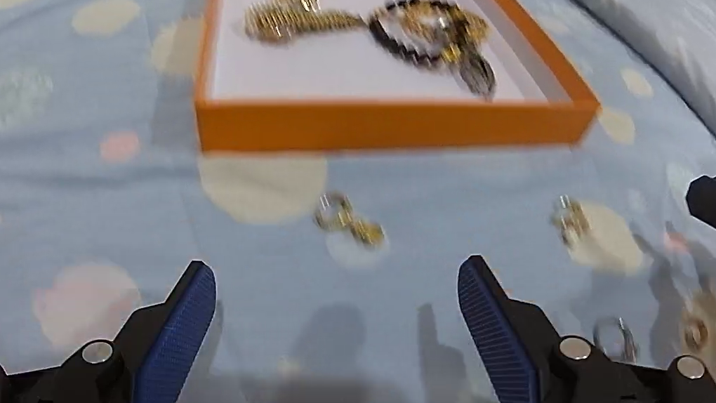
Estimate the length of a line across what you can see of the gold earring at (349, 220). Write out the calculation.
True size ≈ 3.1 cm
Endpoints: (318, 205), (385, 237)
Apparent size = √((385 − 318)² + (237 − 205)²) = 74 px
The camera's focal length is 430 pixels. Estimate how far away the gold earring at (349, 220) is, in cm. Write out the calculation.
Depth = focal length × true size ÷ apparent size = 430 × 3.1 ÷ 74 = 18.0 cm
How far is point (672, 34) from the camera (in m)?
0.30
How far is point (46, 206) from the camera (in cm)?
15.8
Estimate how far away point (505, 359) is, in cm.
7.9
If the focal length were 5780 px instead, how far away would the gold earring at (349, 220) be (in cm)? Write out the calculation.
Depth = focal length × true size ÷ apparent size = 5780 × 3.1 ÷ 74 = 242.1 cm
